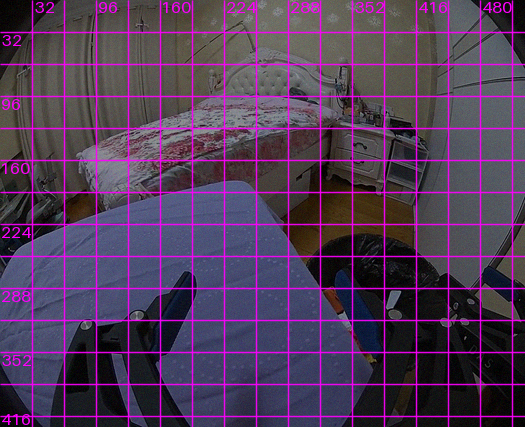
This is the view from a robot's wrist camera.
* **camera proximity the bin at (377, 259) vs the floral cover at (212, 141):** the bin
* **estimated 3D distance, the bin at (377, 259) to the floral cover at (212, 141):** 67 centimetres
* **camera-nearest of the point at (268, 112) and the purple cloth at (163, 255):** the purple cloth at (163, 255)
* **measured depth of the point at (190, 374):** 13 centimetres
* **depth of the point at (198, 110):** 189 centimetres
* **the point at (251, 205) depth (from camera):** 33 centimetres
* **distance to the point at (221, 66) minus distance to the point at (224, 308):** 199 centimetres
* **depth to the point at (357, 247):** 37 centimetres
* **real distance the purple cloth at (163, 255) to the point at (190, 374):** 16 centimetres
